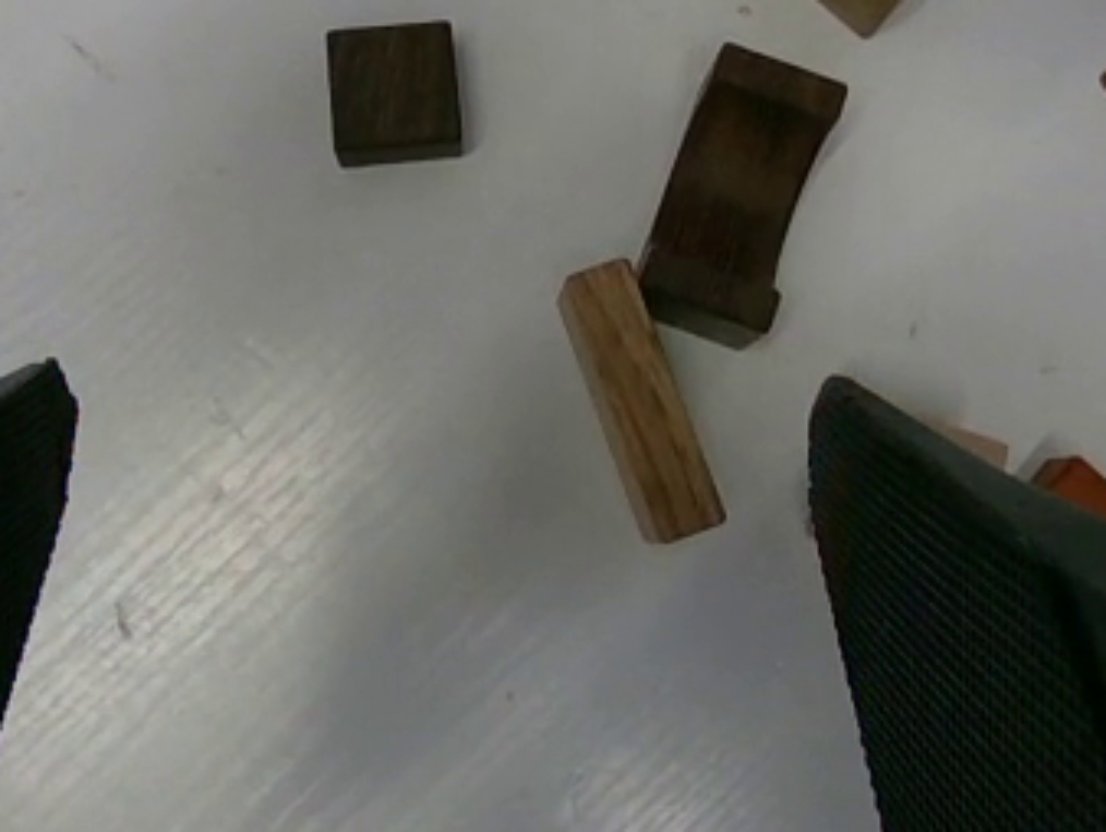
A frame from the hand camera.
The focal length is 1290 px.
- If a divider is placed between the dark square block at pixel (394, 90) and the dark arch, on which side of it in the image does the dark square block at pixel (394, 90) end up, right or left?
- Left.
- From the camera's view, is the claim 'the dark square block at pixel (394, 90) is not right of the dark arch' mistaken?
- No.
